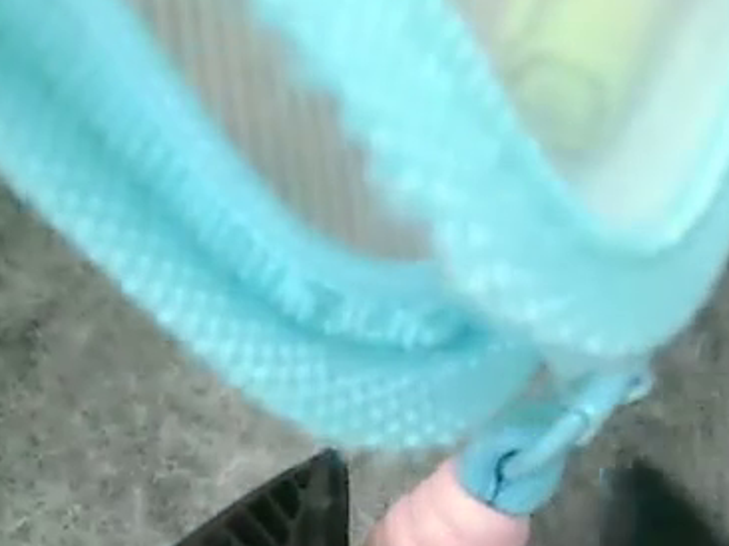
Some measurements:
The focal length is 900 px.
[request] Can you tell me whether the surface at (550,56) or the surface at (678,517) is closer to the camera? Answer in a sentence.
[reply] The surface at (678,517) sits closer.
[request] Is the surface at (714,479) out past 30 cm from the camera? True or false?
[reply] false
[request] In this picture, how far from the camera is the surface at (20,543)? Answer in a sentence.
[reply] The camera is 16.9 cm from the surface at (20,543).
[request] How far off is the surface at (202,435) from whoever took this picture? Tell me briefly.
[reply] Approximately 17.2 cm.
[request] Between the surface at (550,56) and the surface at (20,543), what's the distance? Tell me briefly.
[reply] Just about 13.3 cm.
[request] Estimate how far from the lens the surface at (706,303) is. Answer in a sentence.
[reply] The depth is 17.8 cm.
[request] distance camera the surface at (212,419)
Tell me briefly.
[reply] Somewhere near 17.2 cm.
